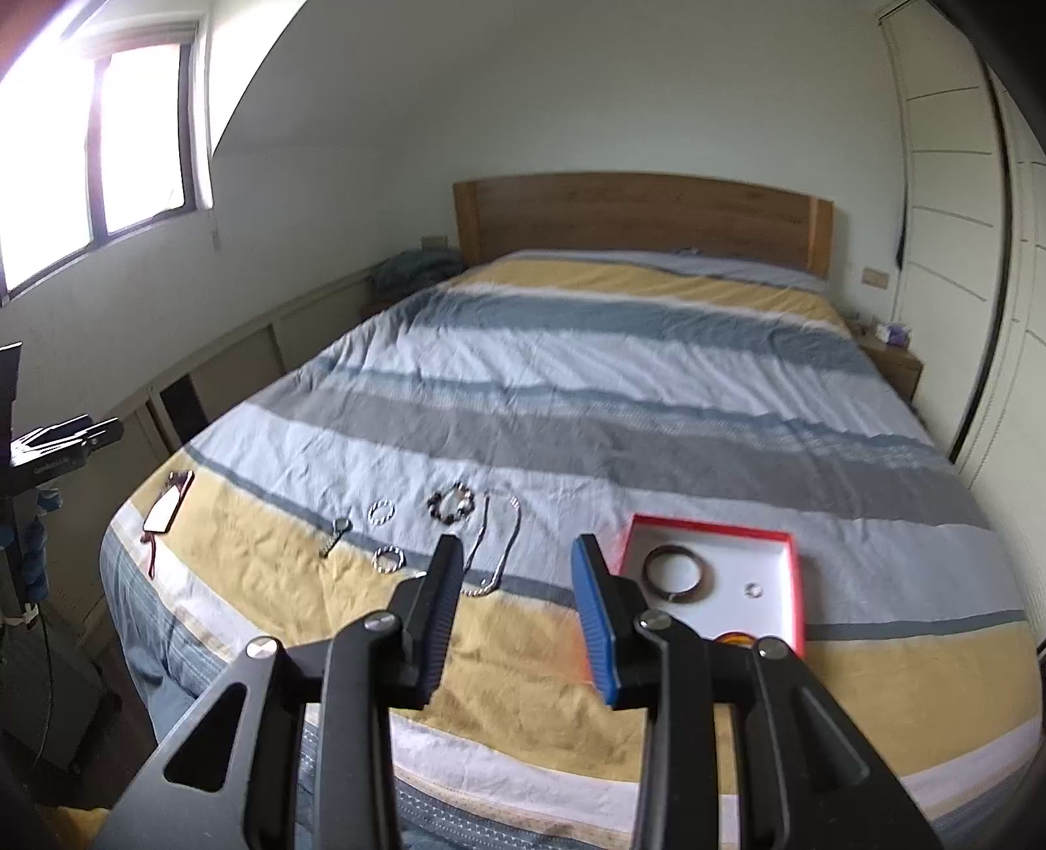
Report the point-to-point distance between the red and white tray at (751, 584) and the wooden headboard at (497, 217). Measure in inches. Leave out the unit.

76.0

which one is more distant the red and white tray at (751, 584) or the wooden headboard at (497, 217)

wooden headboard

